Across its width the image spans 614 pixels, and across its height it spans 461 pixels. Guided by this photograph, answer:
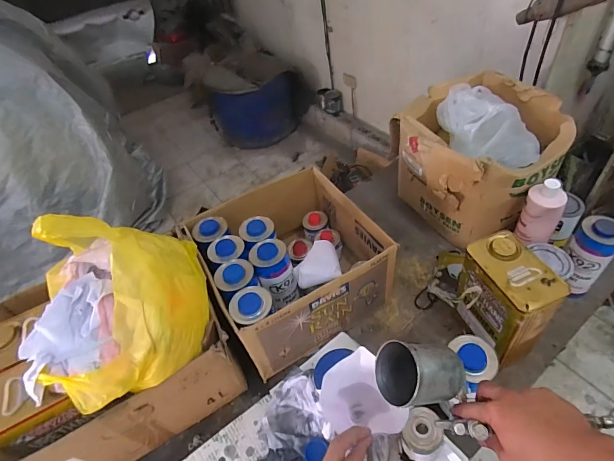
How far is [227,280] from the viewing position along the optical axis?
0.763 meters

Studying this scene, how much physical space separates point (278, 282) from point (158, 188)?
1621 mm

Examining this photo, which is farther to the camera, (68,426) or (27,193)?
(27,193)

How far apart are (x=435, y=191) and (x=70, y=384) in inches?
32.57

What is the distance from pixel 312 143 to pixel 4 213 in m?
1.824

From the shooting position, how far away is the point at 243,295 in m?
0.717

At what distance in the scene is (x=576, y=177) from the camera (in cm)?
155.4

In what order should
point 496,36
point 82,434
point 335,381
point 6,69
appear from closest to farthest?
point 335,381 → point 82,434 → point 496,36 → point 6,69

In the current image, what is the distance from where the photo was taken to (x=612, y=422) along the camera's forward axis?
0.357 meters

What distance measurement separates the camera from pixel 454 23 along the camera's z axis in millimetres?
1482

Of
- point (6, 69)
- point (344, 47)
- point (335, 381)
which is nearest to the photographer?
point (335, 381)

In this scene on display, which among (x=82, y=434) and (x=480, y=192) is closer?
(x=82, y=434)

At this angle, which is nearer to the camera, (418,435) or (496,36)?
(418,435)

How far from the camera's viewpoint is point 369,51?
2093 mm

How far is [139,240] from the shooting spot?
2.259 feet

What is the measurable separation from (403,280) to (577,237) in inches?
16.04

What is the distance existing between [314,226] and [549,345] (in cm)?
63.7

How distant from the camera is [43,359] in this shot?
1.793ft

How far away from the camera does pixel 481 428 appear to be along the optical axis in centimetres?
38.4

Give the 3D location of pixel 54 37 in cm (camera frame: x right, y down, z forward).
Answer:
(-121.7, -93.5, 185.3)

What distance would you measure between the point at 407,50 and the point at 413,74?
0.393ft

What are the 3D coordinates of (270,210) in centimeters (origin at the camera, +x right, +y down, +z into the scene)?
(-9.4, -5.4, 98.5)

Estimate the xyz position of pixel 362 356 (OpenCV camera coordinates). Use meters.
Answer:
(0.084, 0.187, 0.528)
